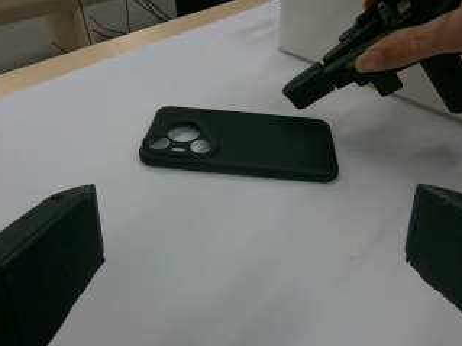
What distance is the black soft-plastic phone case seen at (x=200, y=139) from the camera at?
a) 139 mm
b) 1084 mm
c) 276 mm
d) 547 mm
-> c) 276 mm
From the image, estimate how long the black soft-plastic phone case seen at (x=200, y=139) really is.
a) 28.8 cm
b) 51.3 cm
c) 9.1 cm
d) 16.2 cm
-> d) 16.2 cm
